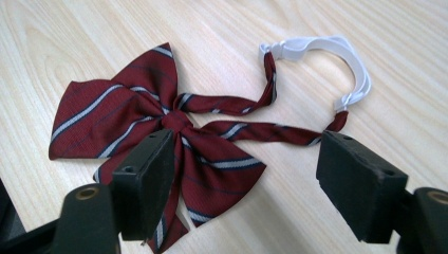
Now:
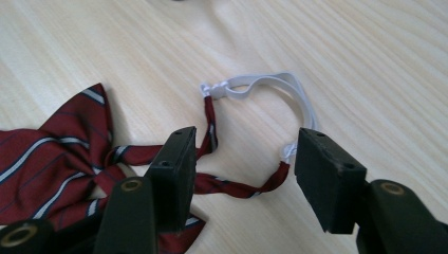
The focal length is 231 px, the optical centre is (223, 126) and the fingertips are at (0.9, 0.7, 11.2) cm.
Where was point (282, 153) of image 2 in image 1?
[339, 104]
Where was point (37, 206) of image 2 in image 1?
[108, 142]
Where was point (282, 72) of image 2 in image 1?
[334, 37]
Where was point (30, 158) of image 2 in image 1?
[102, 102]
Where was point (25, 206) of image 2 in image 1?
[97, 142]
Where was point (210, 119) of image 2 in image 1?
[271, 72]
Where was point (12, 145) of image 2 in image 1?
[85, 93]
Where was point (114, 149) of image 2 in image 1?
[180, 96]
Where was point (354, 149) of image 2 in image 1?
[406, 107]
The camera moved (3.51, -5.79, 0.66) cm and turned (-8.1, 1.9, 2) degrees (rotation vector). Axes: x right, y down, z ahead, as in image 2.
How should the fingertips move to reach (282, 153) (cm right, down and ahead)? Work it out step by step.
Same point in image 1: (339, 104)
Lens distortion: small
Corrected for the turn = (339, 104) rotated by (8.1, -1.9, -2) degrees = (331, 67)
Disparity in y = 67 − 153 = -86 px
Pixels from centre = 67 − 126 = -59 px
Depth = (focal length × move down − pixels from centre × move ahead) ÷ disparity = (231 × (-5.79) − (-59) × 0.66) ÷ (-86) = (-1337.49 − (-38.94)) ÷ (-86) = -1298.55 ÷ (-86) = 15.1 cm
Right of the camera = (x − centre x) × depth ÷ focal length = (282 − 223) × 15.1 ÷ 231 = 3.9 cm
Down from the camera = (y − centre y) × depth ÷ focal length = (153 − 126) × 15.1 ÷ 231 = 1.8 cm
From the fingertips = (right, down, depth) − fingertips = (3.9, 1.8, 15.1) − (0.9, 0.7, 11.2) = (3.0, 1.1, 3.9) cm
Is that point where the fingertips would close? no
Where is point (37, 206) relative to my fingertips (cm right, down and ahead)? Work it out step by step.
Same point in image 1: (108, 142)
Lens distortion: small
Corrected for the turn = (108, 142) rotated by (8.1, -1.9, -2) degrees = (98, 113)
Disparity in y = 113 − 206 = -93 px
Pixels from centre = 113 − 126 = -13 px
Depth = (focal length × move down − pixels from centre × move ahead) ÷ disparity = (231 × (-5.79) − (-13) × 0.66) ÷ (-93) = (-1337.49 − (-8.58)) ÷ (-93) = -1328.91 ÷ (-93) = 14.3 cm
Right of the camera ≈ -11.7 cm
Down from the camera ≈ 5.0 cm
From the fingertips = (right, down, depth) − fingertips = (-11.7, 5.0, 14.3) − (0.9, 0.7, 11.2) = (-12.6, 4.3, 3.1) cm
Is that point where the fingertips would close? no
